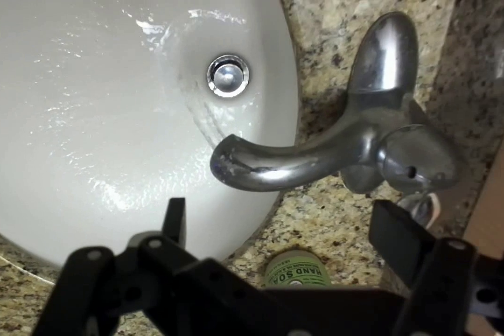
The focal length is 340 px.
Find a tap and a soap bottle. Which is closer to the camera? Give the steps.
Tap: at (353, 142), depth ≈ 24.3 cm
Soap bottle: at (296, 270), depth ≈ 34.8 cm
Depths: 24.3 < 34.8
Answer: tap
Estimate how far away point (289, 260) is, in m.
0.361
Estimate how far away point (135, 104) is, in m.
0.423
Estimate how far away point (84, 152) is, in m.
0.428
